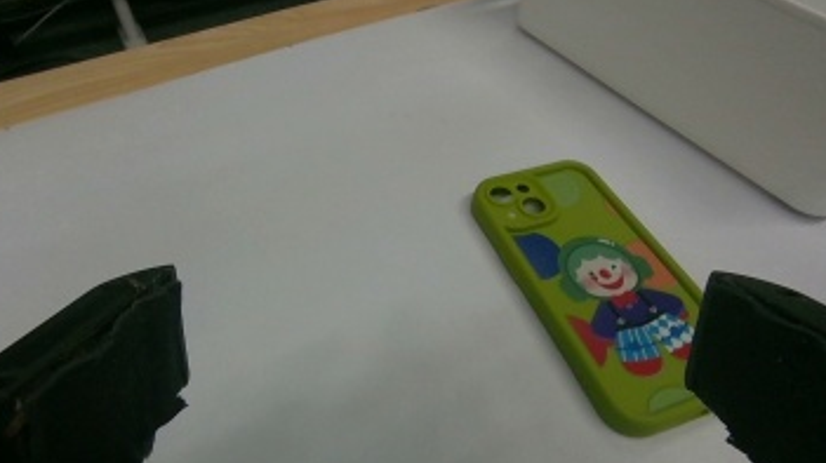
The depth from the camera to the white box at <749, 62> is 27.0 cm.
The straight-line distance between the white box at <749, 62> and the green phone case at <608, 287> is 15.0 cm.
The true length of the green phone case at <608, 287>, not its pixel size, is 14.9 cm.
